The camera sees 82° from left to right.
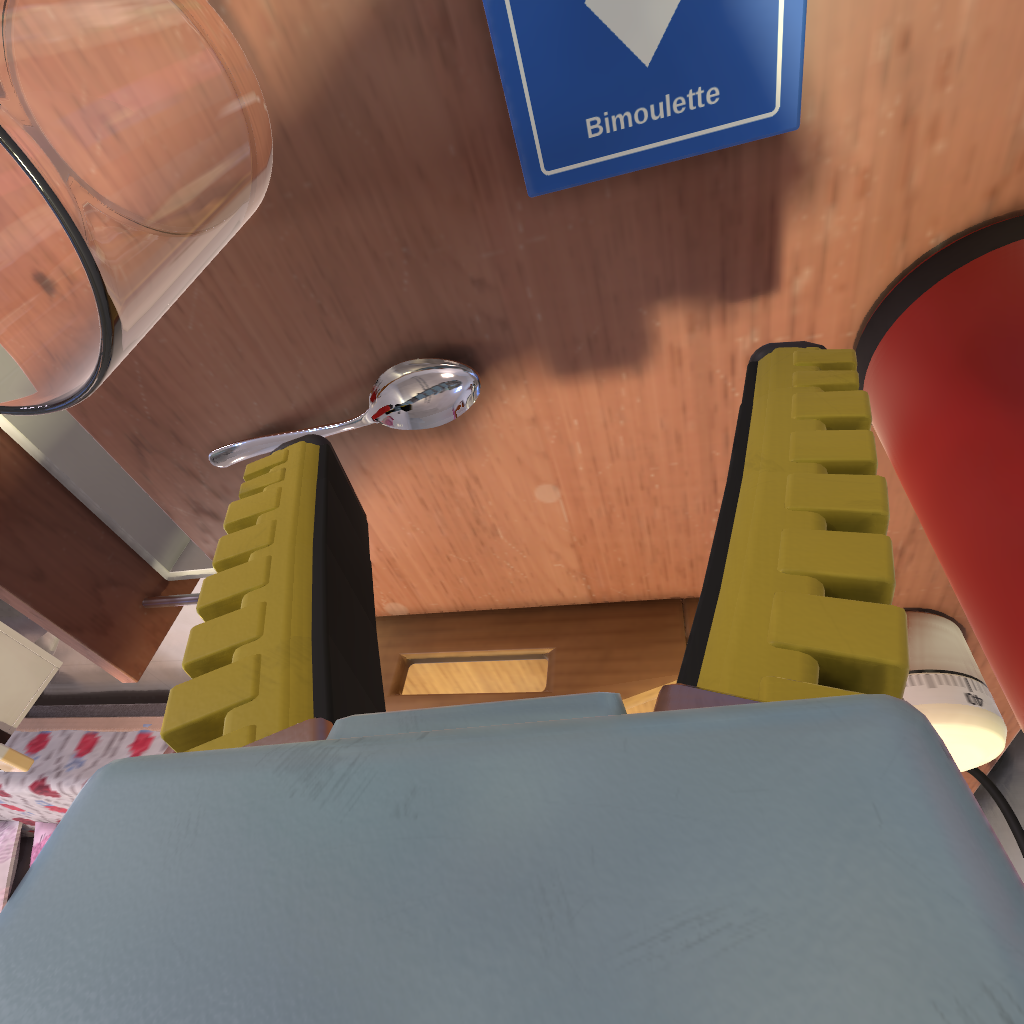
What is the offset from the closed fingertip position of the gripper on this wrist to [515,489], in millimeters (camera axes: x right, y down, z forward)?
(-4, 5, 121)

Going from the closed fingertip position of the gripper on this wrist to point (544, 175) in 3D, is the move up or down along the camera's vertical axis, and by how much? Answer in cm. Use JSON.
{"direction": "up", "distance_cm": 7.1}

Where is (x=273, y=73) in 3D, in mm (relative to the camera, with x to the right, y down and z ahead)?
(-64, -118, 158)

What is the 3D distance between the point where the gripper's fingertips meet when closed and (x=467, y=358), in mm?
88

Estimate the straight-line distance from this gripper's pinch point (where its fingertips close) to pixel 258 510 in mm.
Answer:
62

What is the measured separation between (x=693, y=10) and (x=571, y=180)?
0.041m

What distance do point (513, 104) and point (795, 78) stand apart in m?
0.063

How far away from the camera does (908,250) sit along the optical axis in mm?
171

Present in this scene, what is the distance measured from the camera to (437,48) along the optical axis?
0.150m

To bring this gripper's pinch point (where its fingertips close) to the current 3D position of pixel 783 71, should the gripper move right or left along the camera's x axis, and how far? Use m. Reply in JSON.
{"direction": "right", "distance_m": 0.054}

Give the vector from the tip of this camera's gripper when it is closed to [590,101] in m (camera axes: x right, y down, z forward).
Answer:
(0.013, -0.082, -0.001)

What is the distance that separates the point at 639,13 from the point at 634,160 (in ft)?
0.092

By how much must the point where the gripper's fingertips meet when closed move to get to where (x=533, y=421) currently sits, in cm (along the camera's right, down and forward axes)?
(0.3, -2.1, 9.2)

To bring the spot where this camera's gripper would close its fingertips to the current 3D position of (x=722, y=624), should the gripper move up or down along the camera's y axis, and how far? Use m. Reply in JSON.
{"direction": "down", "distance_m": 0.028}

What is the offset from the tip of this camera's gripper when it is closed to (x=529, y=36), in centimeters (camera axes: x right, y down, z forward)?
(-0.2, -9.1, -0.8)

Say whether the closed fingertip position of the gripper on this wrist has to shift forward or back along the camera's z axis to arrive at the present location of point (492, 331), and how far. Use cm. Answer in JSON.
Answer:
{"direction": "forward", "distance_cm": 6.6}

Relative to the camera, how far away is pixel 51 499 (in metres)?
0.464

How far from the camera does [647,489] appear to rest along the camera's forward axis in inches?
9.88

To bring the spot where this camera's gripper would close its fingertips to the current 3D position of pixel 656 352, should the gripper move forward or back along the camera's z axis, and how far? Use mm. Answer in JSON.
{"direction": "forward", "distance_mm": 65}

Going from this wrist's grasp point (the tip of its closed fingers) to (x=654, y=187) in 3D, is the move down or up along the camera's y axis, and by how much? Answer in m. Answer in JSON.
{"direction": "up", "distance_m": 0.077}
